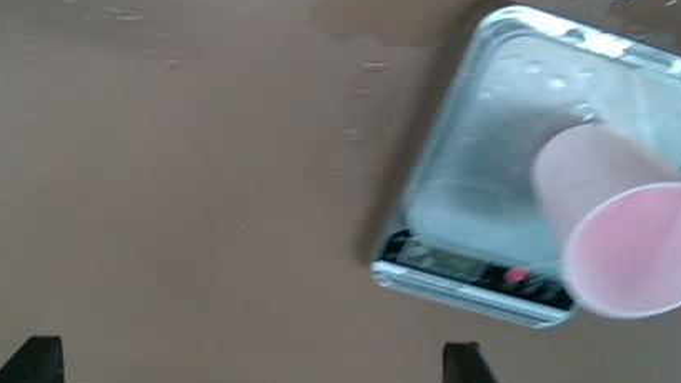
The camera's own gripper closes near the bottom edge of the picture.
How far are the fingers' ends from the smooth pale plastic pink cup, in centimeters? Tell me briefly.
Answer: Close to 22.5cm.
